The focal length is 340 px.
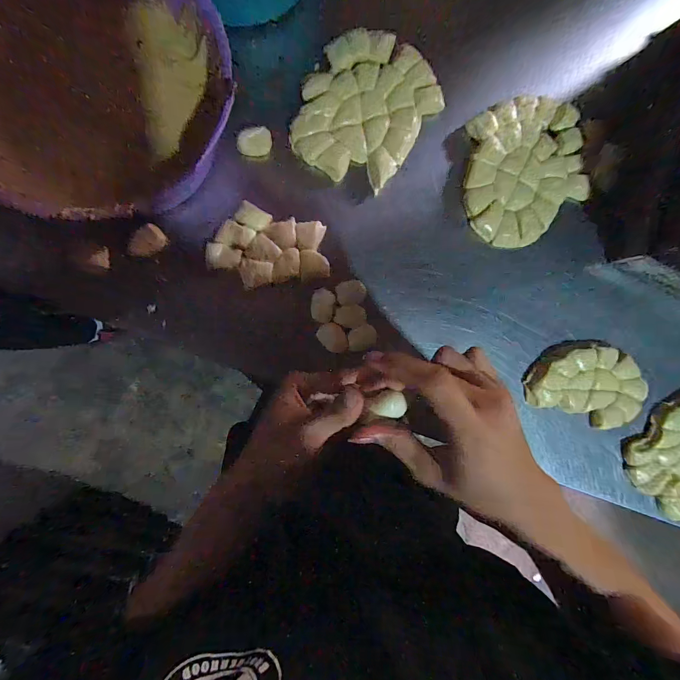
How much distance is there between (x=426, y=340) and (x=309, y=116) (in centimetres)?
33.8

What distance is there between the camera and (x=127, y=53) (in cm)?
37.0

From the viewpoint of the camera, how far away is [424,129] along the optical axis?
479 millimetres

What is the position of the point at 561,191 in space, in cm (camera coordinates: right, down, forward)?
(31.6, -21.3, 49.1)

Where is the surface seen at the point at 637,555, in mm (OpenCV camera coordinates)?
(630, 455, 726)

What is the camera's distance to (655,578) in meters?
0.688

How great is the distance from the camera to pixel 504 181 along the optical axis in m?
0.480

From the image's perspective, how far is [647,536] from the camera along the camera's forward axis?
0.712 metres

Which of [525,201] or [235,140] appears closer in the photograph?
[235,140]

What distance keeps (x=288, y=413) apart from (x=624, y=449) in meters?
0.561

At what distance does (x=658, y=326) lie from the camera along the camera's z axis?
0.518 metres

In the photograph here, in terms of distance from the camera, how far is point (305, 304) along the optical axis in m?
0.461

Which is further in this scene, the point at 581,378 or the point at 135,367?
the point at 581,378

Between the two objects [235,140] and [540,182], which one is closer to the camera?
[235,140]

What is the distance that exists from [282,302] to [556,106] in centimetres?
48.0

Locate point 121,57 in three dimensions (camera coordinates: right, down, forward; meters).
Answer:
(-0.232, -0.300, 0.365)

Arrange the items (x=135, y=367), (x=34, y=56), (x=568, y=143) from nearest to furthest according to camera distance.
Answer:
(x=34, y=56) < (x=135, y=367) < (x=568, y=143)

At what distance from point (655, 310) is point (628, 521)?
515mm

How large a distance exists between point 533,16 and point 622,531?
0.992 metres

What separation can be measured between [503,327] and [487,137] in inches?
10.49

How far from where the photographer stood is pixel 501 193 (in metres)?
0.481

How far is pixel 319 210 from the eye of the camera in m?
0.469

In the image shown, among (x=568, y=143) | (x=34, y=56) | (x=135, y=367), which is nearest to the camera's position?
(x=34, y=56)
